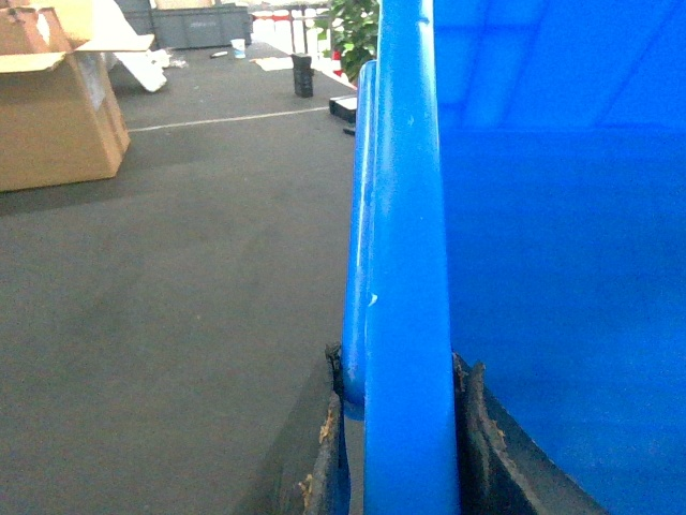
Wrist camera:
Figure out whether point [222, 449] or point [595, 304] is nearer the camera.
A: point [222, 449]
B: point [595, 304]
B: point [595, 304]
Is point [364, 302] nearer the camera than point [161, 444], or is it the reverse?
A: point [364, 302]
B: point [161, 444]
A: point [364, 302]
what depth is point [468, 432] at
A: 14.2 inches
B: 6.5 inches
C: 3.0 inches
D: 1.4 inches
C: 3.0 inches
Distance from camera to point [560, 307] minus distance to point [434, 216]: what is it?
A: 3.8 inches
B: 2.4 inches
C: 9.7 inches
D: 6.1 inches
D: 6.1 inches
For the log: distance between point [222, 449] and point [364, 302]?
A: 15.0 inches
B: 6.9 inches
A: 15.0 inches
